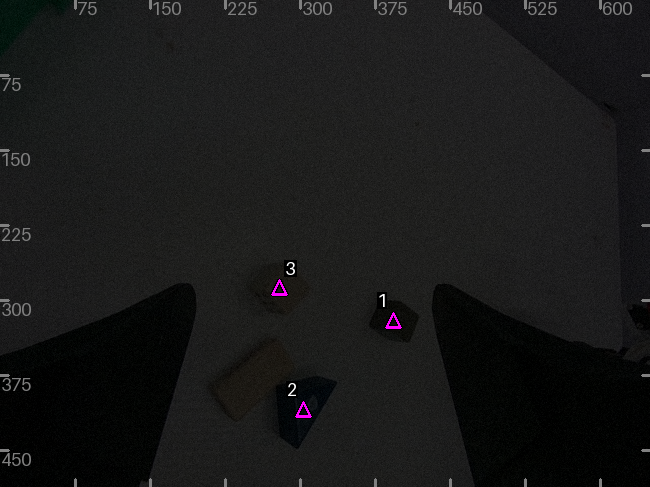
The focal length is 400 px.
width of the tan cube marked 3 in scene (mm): 39
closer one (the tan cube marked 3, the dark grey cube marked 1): tan cube
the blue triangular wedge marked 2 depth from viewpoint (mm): 296
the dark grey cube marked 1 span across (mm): 40
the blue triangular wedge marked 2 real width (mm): 39
